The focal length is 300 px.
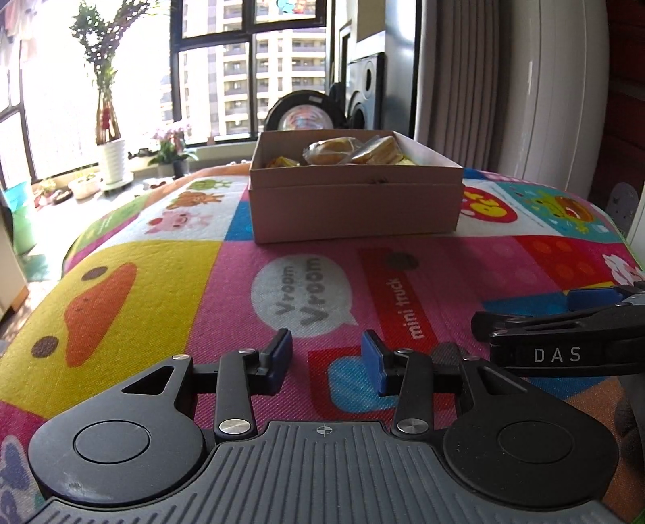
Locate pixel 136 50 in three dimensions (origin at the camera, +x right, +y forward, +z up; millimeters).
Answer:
(-1650, 1744, 1895)

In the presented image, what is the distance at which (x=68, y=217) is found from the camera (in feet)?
5.508

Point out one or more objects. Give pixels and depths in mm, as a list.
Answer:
- round bun (329,146): 319 mm
- colourful cartoon mat (323,290): 208 mm
- grey curtain (456,81): 720 mm
- brown cardboard box (355,202): 250 mm
- tall potted plant (107,101): 1698 mm

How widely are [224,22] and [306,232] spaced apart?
265.3 cm

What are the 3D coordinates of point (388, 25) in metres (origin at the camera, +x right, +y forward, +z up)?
(0.253, 0.905, 0.964)

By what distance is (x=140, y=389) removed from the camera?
0.071 meters

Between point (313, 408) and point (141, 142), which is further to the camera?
point (141, 142)

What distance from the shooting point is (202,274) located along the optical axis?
0.217 meters

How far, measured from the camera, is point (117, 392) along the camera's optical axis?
0.204 feet

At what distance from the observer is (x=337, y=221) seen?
25.8 centimetres

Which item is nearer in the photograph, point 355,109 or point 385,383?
point 385,383

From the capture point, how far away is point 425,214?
0.267 meters

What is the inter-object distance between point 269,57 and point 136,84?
122.5 centimetres

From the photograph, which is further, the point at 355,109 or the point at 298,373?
the point at 355,109

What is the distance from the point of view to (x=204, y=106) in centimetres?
222.3

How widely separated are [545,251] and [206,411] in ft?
1.110

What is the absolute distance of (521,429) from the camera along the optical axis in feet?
0.166

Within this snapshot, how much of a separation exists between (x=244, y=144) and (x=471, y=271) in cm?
253.2
